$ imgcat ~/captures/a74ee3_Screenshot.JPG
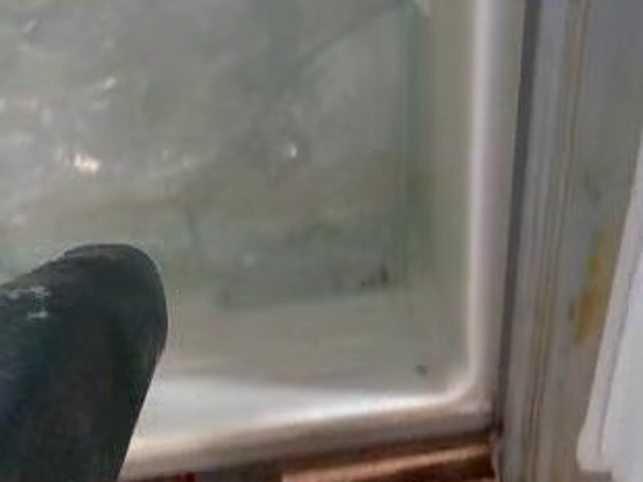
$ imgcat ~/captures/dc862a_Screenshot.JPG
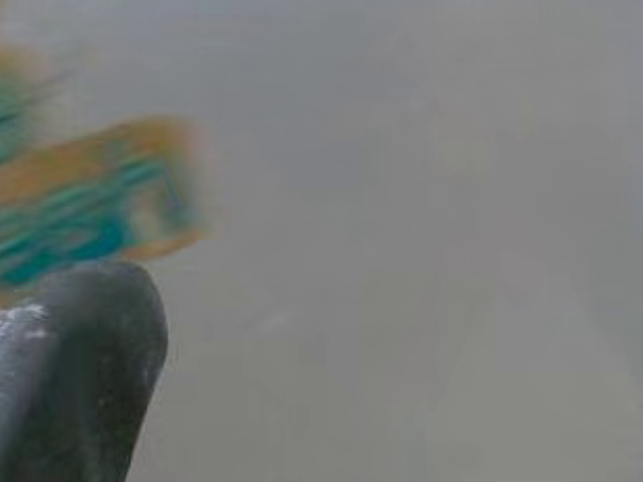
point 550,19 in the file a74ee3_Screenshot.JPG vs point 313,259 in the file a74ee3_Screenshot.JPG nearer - Point 550,19 in the file a74ee3_Screenshot.JPG.
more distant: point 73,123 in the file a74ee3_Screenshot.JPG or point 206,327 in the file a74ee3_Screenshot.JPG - Point 206,327 in the file a74ee3_Screenshot.JPG.
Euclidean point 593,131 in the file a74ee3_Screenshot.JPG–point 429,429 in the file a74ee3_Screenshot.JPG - 234 millimetres.
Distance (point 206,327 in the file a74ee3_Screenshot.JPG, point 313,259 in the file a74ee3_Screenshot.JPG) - 74 millimetres.
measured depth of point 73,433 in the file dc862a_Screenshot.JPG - 77 millimetres.
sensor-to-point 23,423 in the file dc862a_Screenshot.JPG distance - 68 millimetres.
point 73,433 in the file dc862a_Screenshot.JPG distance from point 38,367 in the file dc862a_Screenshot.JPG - 11 millimetres.
